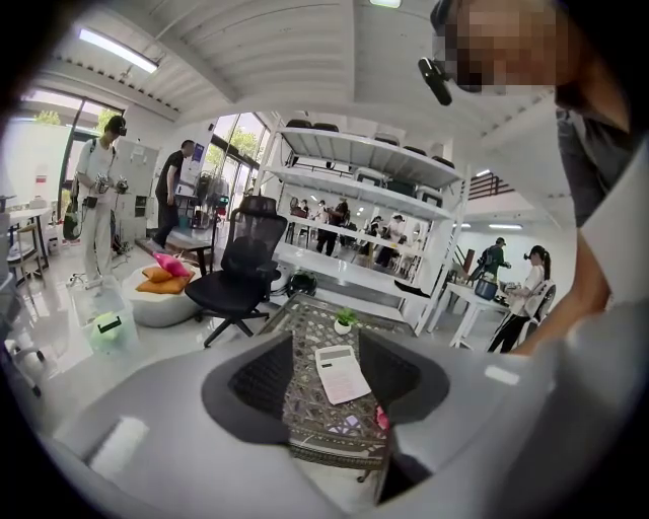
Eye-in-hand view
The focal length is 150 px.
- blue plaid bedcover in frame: No
- the white calculator distance from lens: 0.34 m
- the surface at (275, 293)-to-surface at (268, 123) depth gap: 3.43 m
